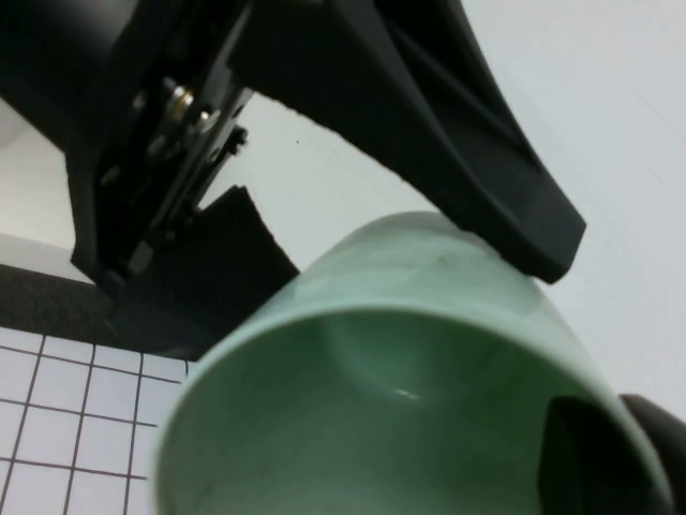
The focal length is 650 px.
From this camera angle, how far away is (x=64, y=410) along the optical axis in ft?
1.70

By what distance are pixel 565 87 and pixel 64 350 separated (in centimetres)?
62.0

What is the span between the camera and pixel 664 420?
103mm

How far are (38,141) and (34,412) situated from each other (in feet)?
0.95

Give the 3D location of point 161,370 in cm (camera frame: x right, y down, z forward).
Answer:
(-15.8, 9.6, 59.1)

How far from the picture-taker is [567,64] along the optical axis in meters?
0.77

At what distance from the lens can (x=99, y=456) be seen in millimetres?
503

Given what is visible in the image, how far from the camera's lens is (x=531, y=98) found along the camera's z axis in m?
0.79

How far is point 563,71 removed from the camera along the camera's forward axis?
774 millimetres

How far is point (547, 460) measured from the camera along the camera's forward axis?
0.11 meters

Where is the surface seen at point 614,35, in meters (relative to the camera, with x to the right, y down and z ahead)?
(0.322, -0.263, 0.750)

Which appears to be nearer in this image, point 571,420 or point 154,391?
point 571,420

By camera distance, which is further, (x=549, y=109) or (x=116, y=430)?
(x=549, y=109)

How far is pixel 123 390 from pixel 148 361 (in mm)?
41

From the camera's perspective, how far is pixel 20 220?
572 millimetres

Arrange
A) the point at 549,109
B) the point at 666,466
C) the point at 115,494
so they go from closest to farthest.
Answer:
1. the point at 666,466
2. the point at 115,494
3. the point at 549,109

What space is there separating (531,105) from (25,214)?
22.70 inches

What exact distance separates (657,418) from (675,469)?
0.046 feet

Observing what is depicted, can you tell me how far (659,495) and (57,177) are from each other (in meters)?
0.64

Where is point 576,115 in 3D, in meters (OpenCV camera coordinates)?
(0.286, -0.178, 0.774)

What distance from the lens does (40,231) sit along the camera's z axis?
0.57m

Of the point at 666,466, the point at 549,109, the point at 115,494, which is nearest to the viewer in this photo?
the point at 666,466

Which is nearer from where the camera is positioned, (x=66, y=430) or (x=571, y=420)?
(x=571, y=420)
